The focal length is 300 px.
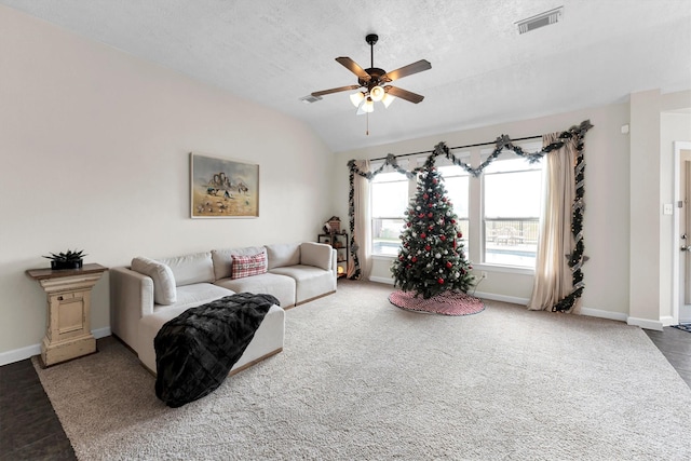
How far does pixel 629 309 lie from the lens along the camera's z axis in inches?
148

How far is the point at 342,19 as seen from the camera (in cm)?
284

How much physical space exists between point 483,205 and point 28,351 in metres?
6.06

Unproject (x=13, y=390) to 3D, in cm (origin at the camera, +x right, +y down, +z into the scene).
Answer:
(-262, 126, 233)

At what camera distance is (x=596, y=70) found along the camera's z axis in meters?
3.56

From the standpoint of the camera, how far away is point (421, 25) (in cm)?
291

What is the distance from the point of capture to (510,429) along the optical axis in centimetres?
193

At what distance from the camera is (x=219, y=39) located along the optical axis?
127 inches

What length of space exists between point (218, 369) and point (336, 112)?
466 cm

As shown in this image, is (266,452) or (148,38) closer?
(266,452)

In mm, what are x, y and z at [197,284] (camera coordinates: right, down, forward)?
(-1964, 714, 3904)

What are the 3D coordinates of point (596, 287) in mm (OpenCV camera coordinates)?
(3462, 789, 4070)

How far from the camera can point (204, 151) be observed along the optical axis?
4328 millimetres

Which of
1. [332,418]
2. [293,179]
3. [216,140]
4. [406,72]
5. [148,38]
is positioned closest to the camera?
[332,418]

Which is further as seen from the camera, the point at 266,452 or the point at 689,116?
the point at 689,116

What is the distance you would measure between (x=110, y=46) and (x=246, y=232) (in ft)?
9.36

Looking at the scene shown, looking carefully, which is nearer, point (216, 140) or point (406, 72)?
point (406, 72)

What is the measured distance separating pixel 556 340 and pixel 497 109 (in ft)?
10.9

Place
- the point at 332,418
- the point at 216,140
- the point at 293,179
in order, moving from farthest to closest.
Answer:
the point at 293,179, the point at 216,140, the point at 332,418

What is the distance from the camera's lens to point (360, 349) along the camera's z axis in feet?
10.1

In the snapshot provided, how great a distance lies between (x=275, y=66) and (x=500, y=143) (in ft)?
11.6

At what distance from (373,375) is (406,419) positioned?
1.92ft

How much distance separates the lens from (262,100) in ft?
16.2
